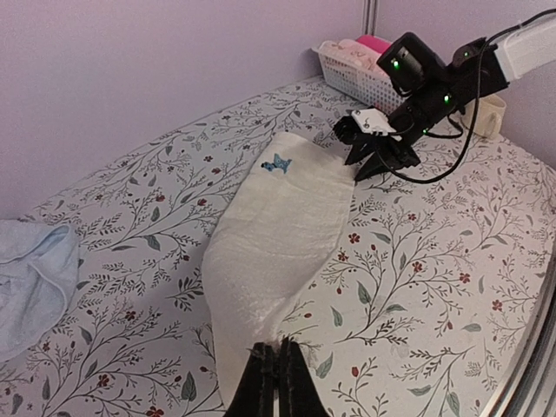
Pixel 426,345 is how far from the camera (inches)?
Roughly 11.2 in.

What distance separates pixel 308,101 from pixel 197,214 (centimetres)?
That's roughly 39.6 cm.

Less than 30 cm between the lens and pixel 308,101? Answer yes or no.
No.

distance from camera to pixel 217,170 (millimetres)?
501 mm or so.

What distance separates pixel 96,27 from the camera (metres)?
Roughly 0.366 m from the viewpoint.

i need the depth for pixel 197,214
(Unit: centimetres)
It's about 43.4 cm away.

